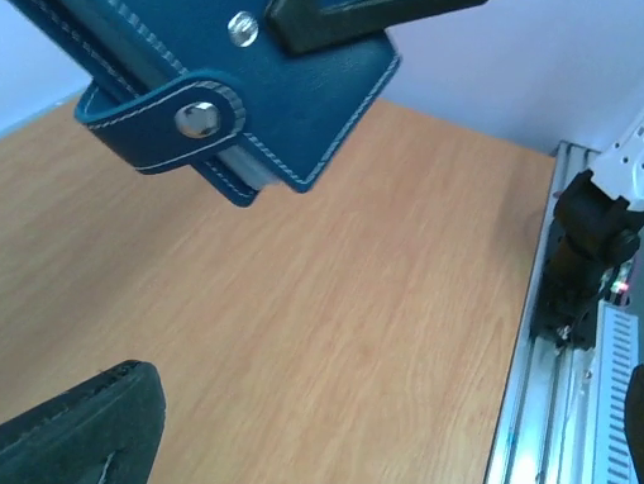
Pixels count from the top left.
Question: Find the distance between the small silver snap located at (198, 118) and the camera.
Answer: Around 5.2 inches.

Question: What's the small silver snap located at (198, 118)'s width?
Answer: Maybe 0.4 inches.

